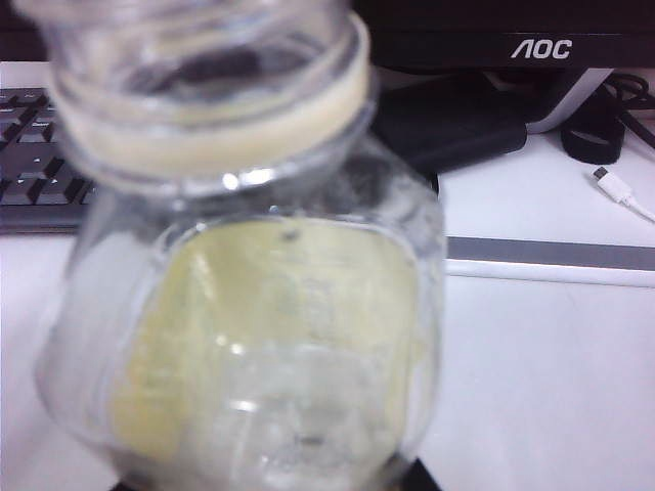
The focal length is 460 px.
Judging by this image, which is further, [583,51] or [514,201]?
[514,201]

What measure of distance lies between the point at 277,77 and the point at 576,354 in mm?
200

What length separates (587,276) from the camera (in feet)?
0.718

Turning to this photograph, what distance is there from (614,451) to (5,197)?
29.2 cm

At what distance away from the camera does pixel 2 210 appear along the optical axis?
0.236 m

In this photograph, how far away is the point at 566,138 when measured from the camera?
28.3 centimetres

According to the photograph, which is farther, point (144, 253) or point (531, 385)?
point (144, 253)

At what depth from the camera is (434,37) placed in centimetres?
19.6

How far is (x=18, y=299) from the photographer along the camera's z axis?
222 mm

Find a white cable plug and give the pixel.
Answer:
(625, 194)

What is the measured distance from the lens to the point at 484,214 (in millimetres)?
249

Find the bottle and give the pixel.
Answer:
[255, 307]

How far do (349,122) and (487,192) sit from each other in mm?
88

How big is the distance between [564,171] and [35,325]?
0.286 meters

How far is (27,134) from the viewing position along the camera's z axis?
280 millimetres

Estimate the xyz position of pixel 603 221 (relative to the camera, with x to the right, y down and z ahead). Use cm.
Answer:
(14.0, -1.2, 24.2)

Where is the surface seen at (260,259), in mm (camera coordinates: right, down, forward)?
(-35, 7, 225)

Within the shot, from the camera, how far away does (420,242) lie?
235 mm
